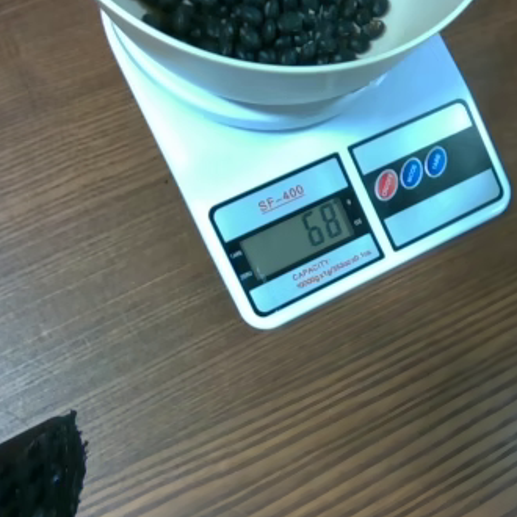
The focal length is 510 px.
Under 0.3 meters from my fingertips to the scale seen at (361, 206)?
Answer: Yes
